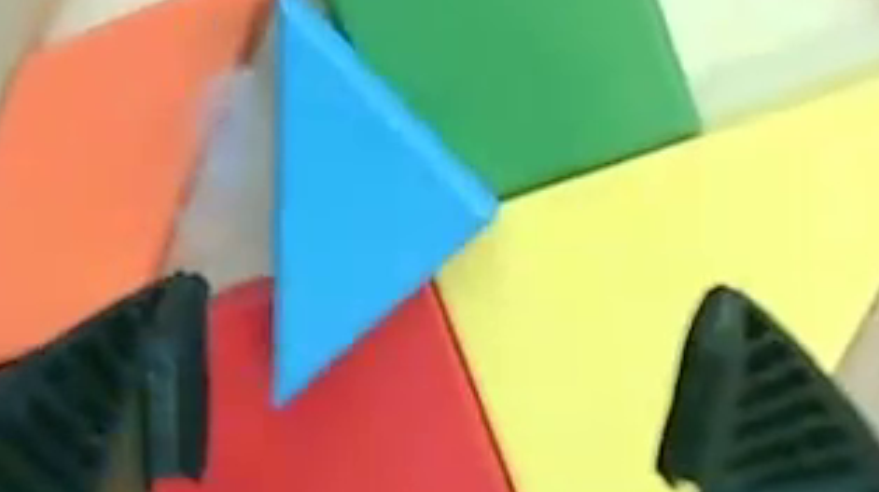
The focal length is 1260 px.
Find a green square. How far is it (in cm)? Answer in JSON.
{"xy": [508, 23], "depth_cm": 14.3}
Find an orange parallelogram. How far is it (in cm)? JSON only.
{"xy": [90, 174], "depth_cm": 15.3}
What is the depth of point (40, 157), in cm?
15.4
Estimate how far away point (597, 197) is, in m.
0.144
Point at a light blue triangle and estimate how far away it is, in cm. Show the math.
Location: (354, 197)
Opposite edges: (275, 197), (494, 197)
Apparent size = 494 - 275 = 219 px
Physical size ~ 2.4 cm
Distance from the camera = focal length * physical size / apparent size = 1260 * 2.4 / 219 = 13.8 cm
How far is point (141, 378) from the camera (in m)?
0.108
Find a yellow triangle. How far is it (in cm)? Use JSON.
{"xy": [678, 250], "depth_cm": 14.4}
